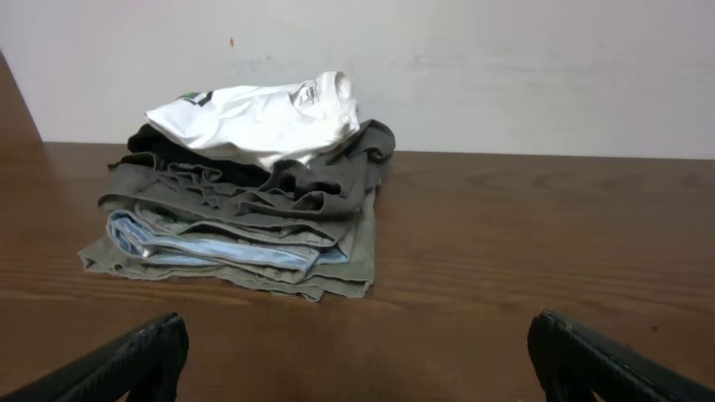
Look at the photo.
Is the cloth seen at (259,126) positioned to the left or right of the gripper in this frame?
left

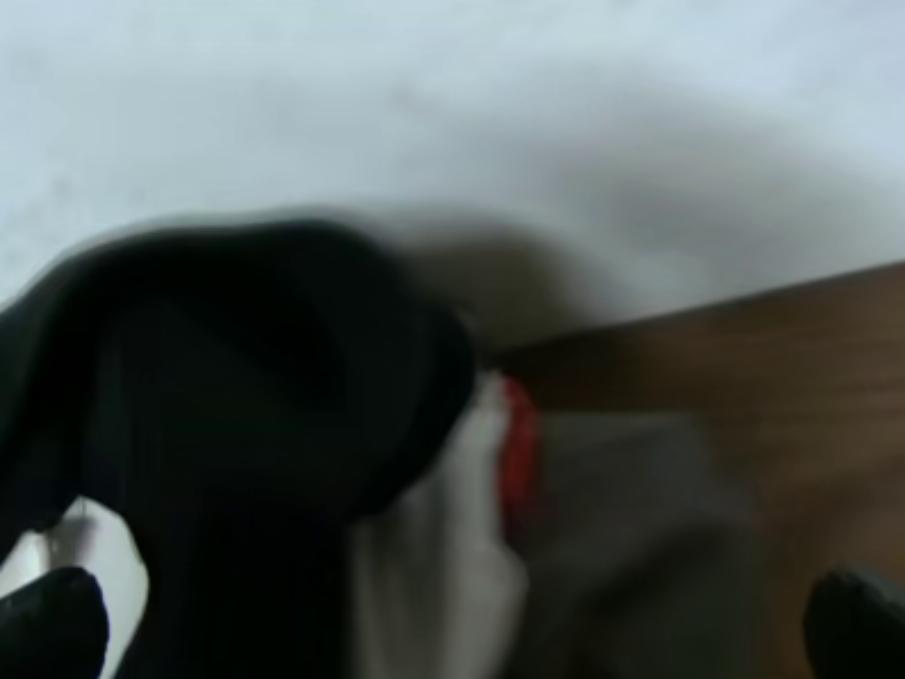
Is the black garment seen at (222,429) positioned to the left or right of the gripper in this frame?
left

